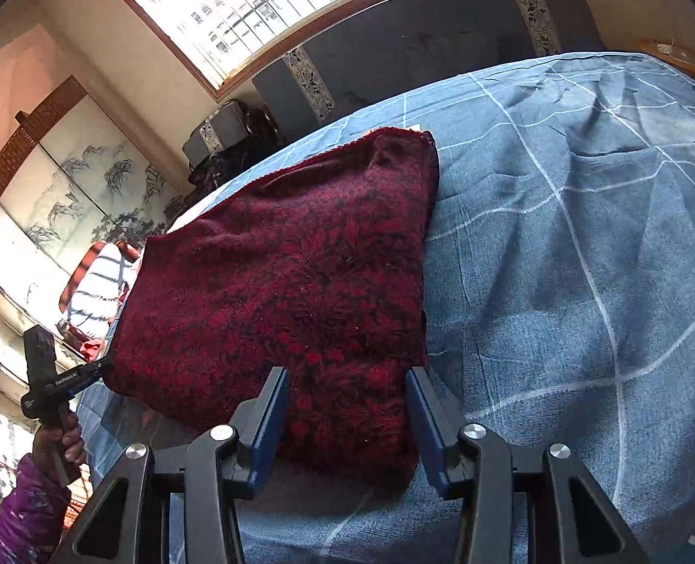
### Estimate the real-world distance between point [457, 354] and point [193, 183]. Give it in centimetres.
189.5 centimetres.

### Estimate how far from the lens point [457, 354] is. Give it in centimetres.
13.9 centimetres.

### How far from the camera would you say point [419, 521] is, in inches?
3.6 inches.

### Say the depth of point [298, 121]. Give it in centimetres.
133.1 centimetres.

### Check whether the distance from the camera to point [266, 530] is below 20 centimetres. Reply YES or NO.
YES.

